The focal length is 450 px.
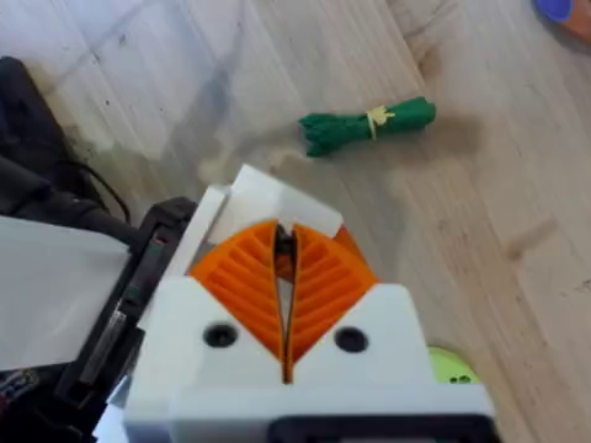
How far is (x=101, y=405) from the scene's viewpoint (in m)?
0.210

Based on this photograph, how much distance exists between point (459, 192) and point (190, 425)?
12.95 inches

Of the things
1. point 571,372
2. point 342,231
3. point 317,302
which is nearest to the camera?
point 317,302

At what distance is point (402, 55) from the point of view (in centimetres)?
35.6

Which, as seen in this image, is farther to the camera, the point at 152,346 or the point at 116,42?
the point at 116,42

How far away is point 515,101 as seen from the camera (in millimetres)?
357

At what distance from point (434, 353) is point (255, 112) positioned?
248 millimetres

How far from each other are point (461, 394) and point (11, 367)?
151 mm

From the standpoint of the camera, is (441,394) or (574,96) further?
(574,96)

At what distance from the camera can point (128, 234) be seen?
0.200 m

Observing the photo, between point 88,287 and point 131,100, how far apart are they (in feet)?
0.807

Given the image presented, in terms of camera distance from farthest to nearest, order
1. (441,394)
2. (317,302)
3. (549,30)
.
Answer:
1. (549,30)
2. (317,302)
3. (441,394)

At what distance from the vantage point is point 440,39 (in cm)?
35.3

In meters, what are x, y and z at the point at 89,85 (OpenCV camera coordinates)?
(-0.177, -0.117, 0.377)

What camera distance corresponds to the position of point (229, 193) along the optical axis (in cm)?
20.9

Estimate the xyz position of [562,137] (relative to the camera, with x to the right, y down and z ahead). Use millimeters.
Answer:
(207, -66, 360)

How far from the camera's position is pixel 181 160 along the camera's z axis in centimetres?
38.3

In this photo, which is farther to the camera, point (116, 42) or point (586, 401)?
point (586, 401)

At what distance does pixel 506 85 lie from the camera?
35.6 centimetres

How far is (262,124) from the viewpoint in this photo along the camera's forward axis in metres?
0.373

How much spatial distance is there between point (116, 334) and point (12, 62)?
0.298m

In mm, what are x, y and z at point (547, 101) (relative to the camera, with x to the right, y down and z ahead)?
(194, -93, 356)

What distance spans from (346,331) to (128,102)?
0.328 m
